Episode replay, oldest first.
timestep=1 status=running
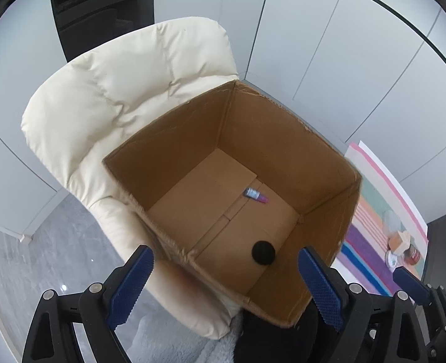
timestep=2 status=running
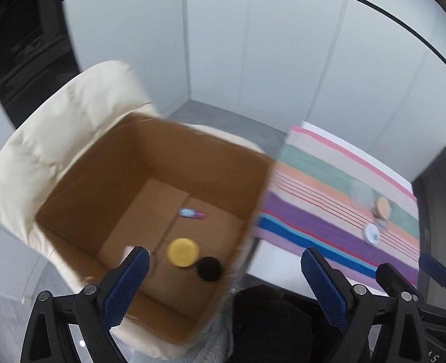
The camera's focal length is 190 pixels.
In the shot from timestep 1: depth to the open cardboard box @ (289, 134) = 331 mm
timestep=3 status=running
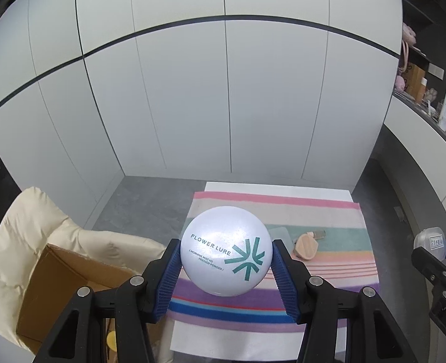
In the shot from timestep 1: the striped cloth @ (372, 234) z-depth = 408 mm
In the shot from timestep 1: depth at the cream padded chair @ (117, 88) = 307 mm
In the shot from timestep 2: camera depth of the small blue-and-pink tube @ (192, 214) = 431 mm
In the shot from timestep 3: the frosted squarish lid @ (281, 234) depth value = 487 mm
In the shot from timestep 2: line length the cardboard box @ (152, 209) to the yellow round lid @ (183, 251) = 161 mm
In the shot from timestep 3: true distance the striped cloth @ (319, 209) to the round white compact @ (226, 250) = 563 mm
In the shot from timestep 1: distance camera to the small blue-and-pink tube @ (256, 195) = 437 mm
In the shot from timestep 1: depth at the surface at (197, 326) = 223 mm
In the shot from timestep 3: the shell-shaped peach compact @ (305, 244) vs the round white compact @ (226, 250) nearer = the round white compact
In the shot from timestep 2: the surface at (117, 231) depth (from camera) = 406 mm
